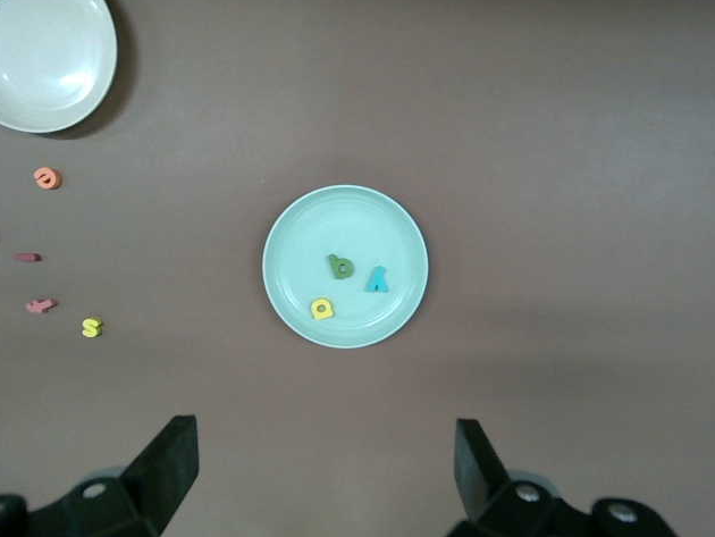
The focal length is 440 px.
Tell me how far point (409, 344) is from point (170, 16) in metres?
0.49

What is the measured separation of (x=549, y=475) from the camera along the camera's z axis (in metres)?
0.59

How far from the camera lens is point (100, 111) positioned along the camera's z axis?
0.53 m

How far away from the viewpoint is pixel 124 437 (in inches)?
23.57

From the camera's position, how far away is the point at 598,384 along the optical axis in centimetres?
56.8

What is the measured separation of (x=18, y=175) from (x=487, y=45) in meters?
0.59

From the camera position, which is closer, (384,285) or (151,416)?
(384,285)

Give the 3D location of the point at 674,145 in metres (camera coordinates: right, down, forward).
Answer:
(0.381, -0.147, 0.521)

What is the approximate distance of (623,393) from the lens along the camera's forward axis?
0.57 metres

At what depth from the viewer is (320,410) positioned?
584 millimetres

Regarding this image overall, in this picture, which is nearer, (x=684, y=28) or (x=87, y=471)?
(x=684, y=28)

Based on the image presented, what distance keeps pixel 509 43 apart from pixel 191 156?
1.320ft

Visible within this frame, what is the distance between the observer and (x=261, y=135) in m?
0.53

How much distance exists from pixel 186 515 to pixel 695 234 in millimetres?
770

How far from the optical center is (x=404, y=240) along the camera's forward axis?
53.5 cm

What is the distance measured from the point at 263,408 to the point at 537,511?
1.747 ft

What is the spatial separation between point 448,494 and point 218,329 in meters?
0.38

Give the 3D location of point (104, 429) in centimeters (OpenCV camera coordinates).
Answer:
(-34.6, 22.1, 59.8)

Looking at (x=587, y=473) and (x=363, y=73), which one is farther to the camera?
(x=587, y=473)

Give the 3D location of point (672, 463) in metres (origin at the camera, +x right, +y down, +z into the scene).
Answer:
(0.423, 0.262, 0.582)

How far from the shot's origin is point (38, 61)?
0.52 metres
